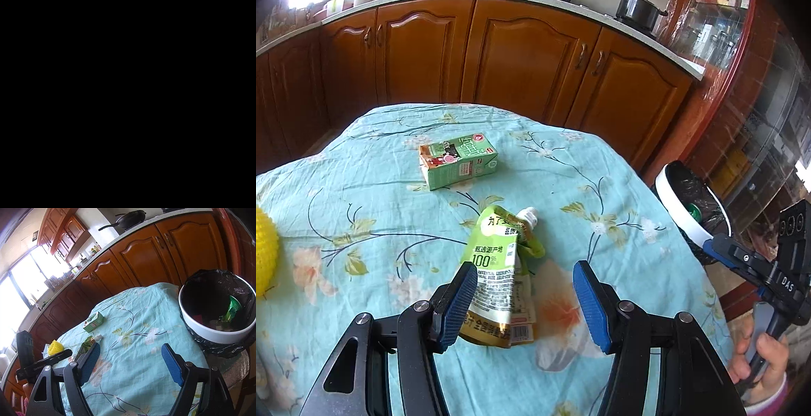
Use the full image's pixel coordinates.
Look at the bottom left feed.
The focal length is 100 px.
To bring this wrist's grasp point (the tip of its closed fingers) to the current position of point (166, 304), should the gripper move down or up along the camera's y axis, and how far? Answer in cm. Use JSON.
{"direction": "up", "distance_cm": 7.0}

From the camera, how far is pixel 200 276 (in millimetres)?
201

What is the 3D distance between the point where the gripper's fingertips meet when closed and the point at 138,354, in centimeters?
7.7

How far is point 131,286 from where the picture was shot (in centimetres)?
100.9

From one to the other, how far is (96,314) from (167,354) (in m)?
0.357

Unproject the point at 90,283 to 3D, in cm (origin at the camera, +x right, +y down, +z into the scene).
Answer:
(-55.3, -48.5, 122.4)

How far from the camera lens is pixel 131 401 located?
0.120 m

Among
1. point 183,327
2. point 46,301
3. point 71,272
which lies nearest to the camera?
point 183,327

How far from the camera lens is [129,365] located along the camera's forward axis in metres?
0.184

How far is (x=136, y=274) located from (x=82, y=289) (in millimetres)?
997

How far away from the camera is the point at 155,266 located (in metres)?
0.724

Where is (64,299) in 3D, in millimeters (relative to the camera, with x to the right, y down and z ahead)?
(-980, -281, 1236)

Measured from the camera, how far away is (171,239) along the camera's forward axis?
48.3cm

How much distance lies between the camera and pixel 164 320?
0.219 meters

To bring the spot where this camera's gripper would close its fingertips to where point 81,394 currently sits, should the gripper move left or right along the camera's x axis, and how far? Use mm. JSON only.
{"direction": "left", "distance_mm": 32}

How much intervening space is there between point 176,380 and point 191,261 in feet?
2.628

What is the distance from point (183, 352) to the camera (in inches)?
5.63

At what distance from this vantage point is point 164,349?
0.106m

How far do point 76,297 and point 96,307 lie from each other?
2.957ft

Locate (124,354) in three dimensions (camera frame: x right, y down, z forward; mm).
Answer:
(-12, 84, 212)

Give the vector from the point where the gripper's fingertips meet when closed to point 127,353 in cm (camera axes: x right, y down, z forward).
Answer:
(-0.6, 4.2, 8.2)

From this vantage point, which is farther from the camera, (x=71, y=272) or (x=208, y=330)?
(x=71, y=272)

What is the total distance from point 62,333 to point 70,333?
94.0cm

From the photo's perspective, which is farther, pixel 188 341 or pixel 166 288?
pixel 166 288

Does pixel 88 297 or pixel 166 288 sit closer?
pixel 166 288

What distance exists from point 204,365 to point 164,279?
81.8 cm

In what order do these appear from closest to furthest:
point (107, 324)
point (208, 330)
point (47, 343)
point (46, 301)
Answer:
point (208, 330), point (107, 324), point (47, 343), point (46, 301)
